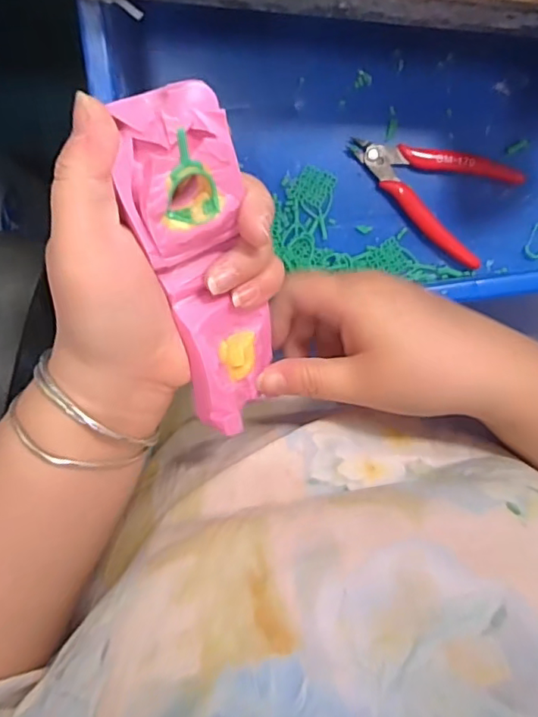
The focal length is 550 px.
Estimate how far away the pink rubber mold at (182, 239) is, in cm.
22.9
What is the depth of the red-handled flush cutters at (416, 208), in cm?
38.7
